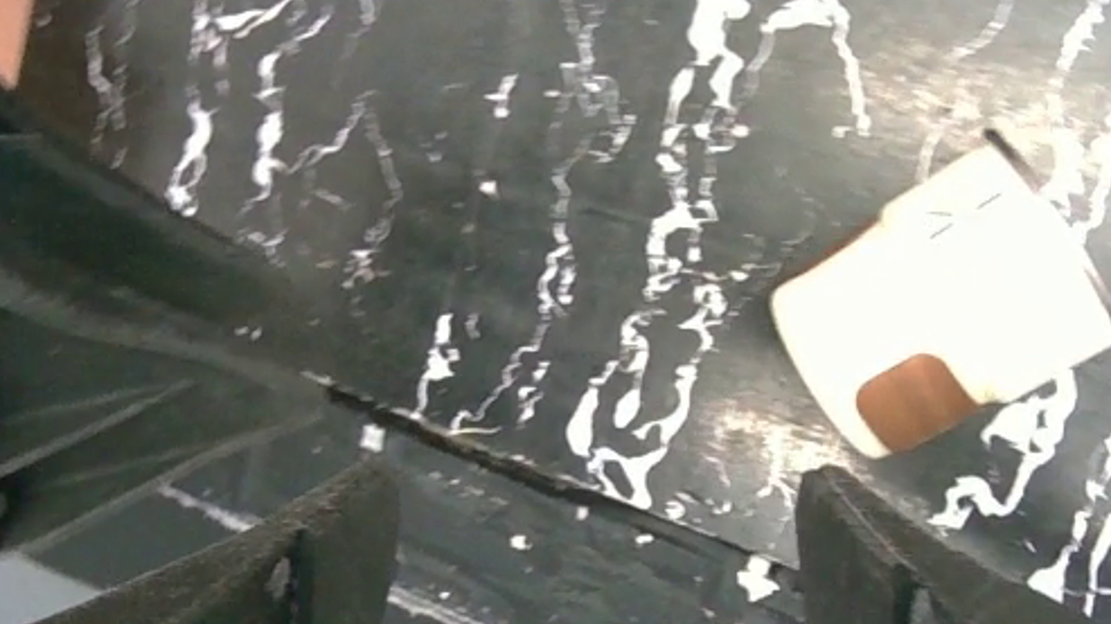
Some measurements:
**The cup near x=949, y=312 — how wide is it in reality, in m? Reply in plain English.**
In reality, the cup near x=949, y=312 is 0.09 m wide.

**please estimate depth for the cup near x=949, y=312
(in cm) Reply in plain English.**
The distance from the camera to the cup near x=949, y=312 is 28 cm.

